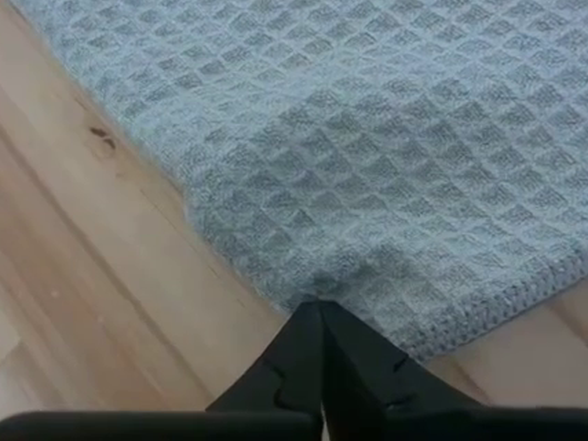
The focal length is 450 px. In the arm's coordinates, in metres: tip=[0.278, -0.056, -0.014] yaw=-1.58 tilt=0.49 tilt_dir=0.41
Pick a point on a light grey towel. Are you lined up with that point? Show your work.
Light grey towel: pixel (431, 148)
Spot straight below the gripper: (316, 316)
Offset right in the picture ≈ 0.030 m
Offset up in the picture ≈ 0.042 m
Picture right, in the arm's axes = (cos(yaw), sin(yaw)) = (cos(-1.58), sin(-1.58)) = (-0.009, -1.000)
Picture up, in the arm's axes = (-sin(yaw), cos(yaw)) = (1.000, -0.009)
Move = offset right · picture right + offset up · picture up = 0.030 · (-0.009, -1.000) + 0.042 · (1.000, -0.009) = (0.042, -0.030) m
Goal = tip + move = (0.278, -0.056) + (0.042, -0.030) = (0.320, -0.086) m
Distance to move = √(0.042² + (-0.030)²) = 0.052 m
Lined up (within 0.02 m)? 0.052 ≥ 0.02, so no
